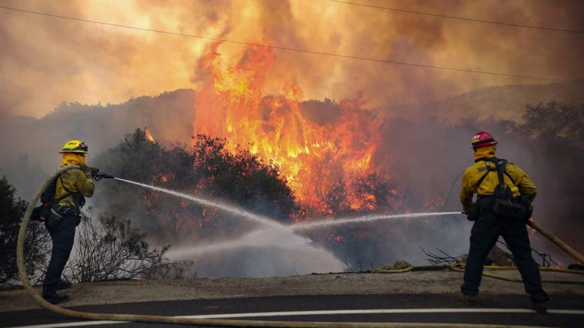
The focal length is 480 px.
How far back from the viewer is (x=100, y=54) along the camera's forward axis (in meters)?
43.3

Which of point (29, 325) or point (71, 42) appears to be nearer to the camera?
point (29, 325)

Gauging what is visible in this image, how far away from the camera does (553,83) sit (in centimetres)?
3853

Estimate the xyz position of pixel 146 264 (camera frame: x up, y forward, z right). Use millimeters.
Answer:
(-3176, 15117, -4594)

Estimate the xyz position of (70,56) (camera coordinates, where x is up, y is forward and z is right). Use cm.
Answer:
(927, 4094, -1901)

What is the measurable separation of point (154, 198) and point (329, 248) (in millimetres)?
13081

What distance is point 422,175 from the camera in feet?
123

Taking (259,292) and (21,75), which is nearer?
(259,292)

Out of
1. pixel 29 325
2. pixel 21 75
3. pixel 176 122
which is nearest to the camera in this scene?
pixel 29 325

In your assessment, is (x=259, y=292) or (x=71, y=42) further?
(x=71, y=42)

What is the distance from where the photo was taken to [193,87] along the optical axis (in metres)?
45.2

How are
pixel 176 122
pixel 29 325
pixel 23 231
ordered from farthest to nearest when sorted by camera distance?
pixel 176 122 → pixel 23 231 → pixel 29 325

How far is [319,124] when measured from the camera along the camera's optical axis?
43375mm

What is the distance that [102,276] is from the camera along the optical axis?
8.78 meters

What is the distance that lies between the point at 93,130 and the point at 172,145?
12927 mm

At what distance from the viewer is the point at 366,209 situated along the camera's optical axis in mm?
33469

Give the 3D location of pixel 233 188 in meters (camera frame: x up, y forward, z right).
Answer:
(-1.21, 23.72, -2.92)

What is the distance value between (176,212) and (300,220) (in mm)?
7305

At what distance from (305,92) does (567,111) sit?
23.1 m

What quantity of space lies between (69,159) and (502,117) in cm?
4299

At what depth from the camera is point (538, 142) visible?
3344 cm

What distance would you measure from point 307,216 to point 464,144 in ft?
48.9

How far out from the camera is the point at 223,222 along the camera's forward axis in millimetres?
24031
